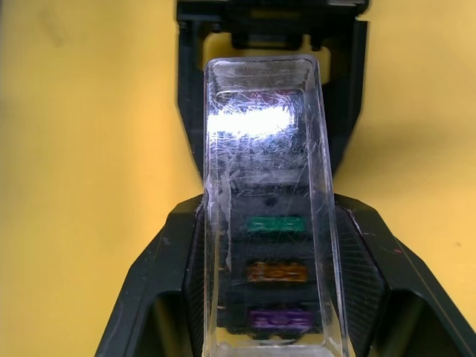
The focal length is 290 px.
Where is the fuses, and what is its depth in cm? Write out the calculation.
Pixel: (277, 224)
Opposite edges: (247, 224), (304, 224)
Size in pixels = 304 - 247 = 57 px
Real size ~ 1.8 cm
Distance from the camera = focal length * real size / size in pixels = 290 * 1.8 / 57 = 9.2 cm
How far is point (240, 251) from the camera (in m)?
0.090
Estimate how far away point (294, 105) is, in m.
0.099
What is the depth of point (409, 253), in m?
0.065
